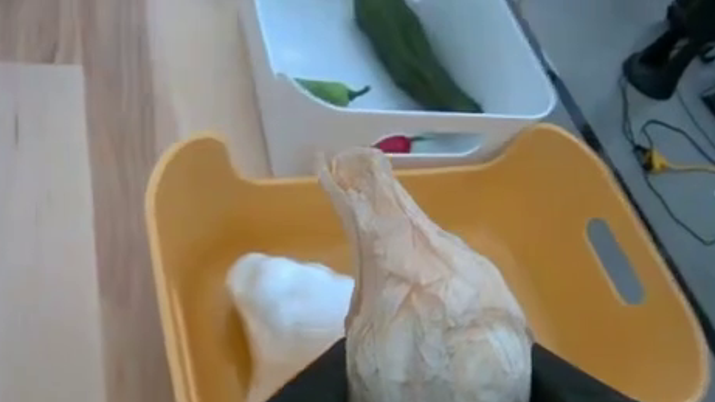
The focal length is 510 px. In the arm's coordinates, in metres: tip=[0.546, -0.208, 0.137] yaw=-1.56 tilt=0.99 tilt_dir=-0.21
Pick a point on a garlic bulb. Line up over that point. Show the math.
Garlic bulb: pixel (430, 359)
Going straight down, the gripper lands at: (435, 361)
Offset right in the picture ~ -0.011 m
Offset up in the picture ~ -0.010 m
Picture right, in the arm's axes = (cos(yaw), sin(yaw)) = (cos(-1.56), sin(-1.56)) = (0.011, -1.000)
Picture up, in the arm's axes = (-sin(yaw), cos(yaw)) = (1.000, 0.011)
Move = offset right * picture right + offset up * picture up = -0.011 * (0.011, -1.000) + (-0.010) * (1.000, 0.011) = (-0.010, 0.011) m
Goal = tip + move = (0.546, -0.208) + (-0.010, 0.011) = (0.536, -0.197) m
Distance to move = sqrt((-0.010)**2 + 0.011**2) = 0.015 m
Lined up already (within 0.02 m)? 0.015 < 0.02, so yes
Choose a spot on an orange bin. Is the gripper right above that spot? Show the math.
Orange bin: pixel (613, 329)
Going straight down, the gripper lands at: (435, 361)
Offset right in the picture ~ 0.130 m
Offset up in the picture ~ 0.070 m
Picture right, in the arm's axes = (cos(yaw), sin(yaw)) = (cos(-1.56), sin(-1.56)) = (0.011, -1.000)
Picture up, in the arm's axes = (-sin(yaw), cos(yaw)) = (1.000, 0.011)
Move = offset right * picture right + offset up * picture up = 0.130 * (0.011, -1.000) + 0.070 * (1.000, 0.011) = (0.071, -0.129) m
Goal = tip + move = (0.546, -0.208) + (0.071, -0.129) = (0.617, -0.337) m
Distance to move = sqrt(0.071**2 + (-0.129)**2) = 0.147 m
Lined up (within 0.02 m)? 0.147 >= 0.02, so no
